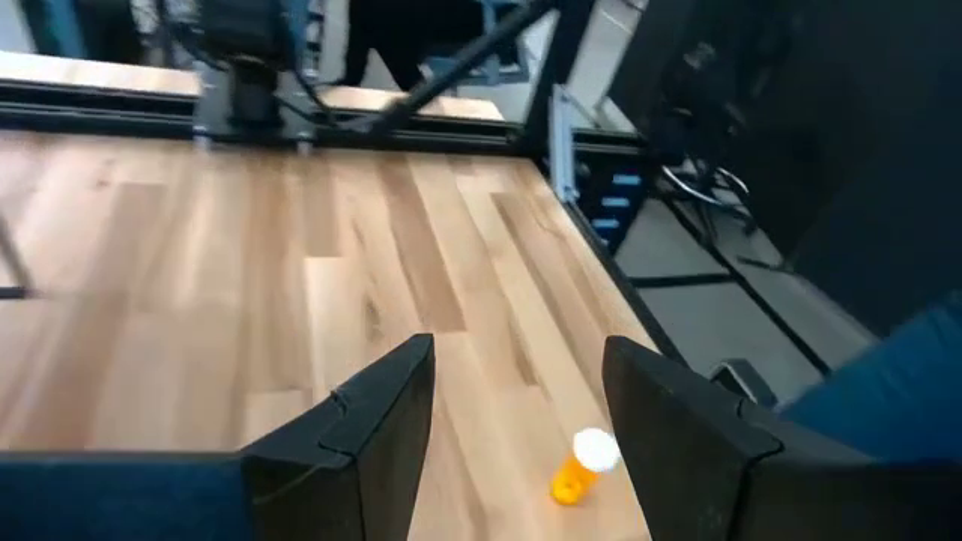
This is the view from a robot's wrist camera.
> how far to the bottle at (585, 466) from gripper tips in each direction
No need to be exact.
Right 5cm, down 16cm and forward 15cm.
